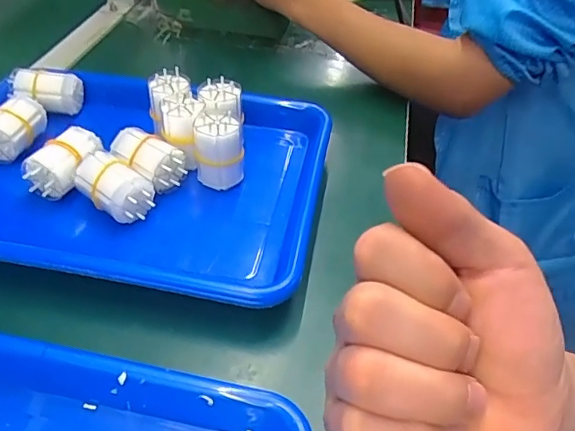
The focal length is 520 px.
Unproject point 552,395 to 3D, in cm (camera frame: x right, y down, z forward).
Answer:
(10.0, 6.8, 19.6)

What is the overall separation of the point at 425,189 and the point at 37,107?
413 millimetres

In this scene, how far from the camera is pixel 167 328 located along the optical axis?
1.210 feet

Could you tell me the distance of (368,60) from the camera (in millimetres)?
591

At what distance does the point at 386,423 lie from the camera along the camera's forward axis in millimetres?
171

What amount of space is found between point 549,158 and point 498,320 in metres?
0.503

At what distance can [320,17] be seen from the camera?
584 mm

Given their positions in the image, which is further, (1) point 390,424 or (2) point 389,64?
(2) point 389,64

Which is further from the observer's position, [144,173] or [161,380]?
[144,173]

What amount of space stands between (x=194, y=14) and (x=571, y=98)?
1.584ft

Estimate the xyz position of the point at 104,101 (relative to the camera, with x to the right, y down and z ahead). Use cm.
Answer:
(-19.0, -11.9, 54.0)

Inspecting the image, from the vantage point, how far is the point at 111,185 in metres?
0.397

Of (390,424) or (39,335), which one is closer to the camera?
(390,424)

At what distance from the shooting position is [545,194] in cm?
63.1

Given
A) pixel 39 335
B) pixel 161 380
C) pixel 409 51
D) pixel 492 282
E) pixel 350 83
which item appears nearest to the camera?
pixel 492 282

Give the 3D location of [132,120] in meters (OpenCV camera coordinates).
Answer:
(-0.159, -0.097, 0.534)

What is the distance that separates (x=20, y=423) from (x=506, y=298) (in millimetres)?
274

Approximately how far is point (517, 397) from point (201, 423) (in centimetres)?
18.2

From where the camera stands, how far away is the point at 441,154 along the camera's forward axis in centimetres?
67.1

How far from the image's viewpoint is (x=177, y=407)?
30.1cm

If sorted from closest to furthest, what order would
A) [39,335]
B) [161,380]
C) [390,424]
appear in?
[390,424] → [161,380] → [39,335]

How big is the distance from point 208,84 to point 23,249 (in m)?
0.208

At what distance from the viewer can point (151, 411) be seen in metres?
0.306
